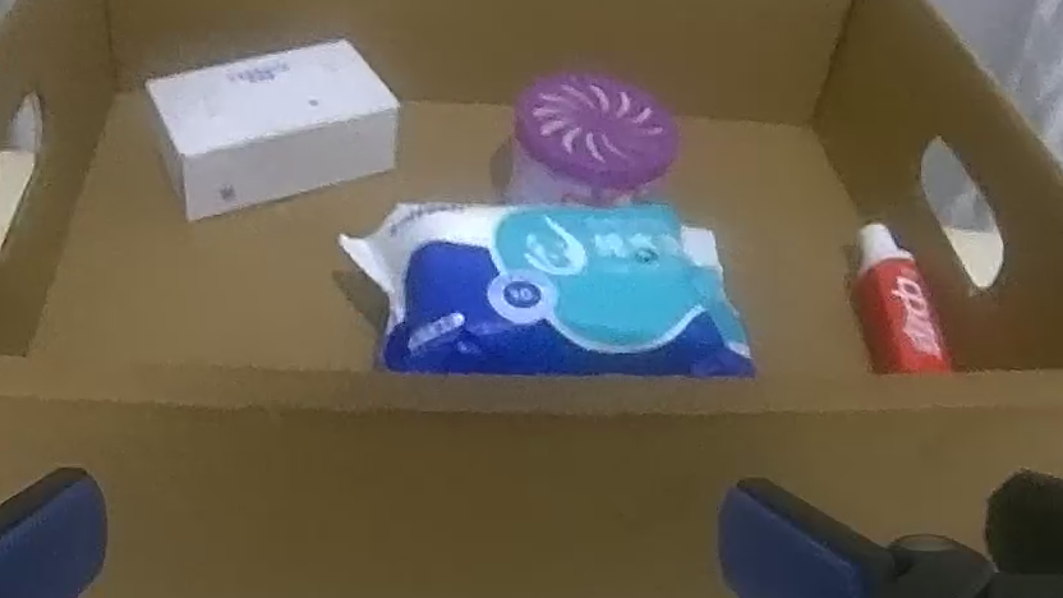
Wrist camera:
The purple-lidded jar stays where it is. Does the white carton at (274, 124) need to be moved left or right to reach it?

right

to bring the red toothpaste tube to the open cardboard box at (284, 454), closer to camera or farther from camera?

closer

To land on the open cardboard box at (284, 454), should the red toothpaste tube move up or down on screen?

down

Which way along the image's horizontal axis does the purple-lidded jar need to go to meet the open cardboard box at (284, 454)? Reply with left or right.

left

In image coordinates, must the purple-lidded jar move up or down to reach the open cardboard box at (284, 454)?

down

